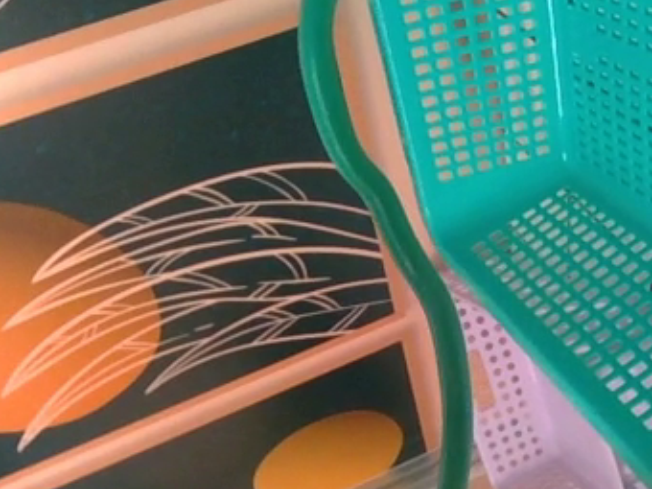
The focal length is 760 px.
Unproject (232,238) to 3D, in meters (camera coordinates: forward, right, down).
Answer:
(0.641, -0.074, -0.003)

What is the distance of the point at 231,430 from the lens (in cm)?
77.4

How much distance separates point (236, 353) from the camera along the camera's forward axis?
717 mm

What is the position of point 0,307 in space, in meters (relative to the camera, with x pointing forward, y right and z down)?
(0.610, -0.244, 0.050)

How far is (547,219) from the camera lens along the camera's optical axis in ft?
1.58

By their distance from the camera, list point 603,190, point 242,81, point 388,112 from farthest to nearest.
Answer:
point 388,112 > point 242,81 > point 603,190

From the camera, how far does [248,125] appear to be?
1.924ft

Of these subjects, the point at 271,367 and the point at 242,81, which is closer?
the point at 242,81

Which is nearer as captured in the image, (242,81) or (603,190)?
(603,190)

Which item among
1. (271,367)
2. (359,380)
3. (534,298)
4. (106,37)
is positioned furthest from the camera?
(359,380)

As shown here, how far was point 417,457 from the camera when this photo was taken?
917mm

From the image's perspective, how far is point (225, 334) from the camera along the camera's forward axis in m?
0.70

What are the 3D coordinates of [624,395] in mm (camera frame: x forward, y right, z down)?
(354, 147, 74)

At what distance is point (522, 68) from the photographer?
0.48 metres

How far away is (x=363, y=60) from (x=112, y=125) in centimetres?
18.4

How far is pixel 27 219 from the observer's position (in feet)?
1.89

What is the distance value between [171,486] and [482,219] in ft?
1.55

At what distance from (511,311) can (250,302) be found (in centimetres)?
30.3

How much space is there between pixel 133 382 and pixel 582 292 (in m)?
0.43

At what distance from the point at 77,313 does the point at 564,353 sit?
40.4 centimetres

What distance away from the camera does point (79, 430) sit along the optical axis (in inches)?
27.88

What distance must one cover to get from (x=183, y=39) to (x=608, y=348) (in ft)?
1.12
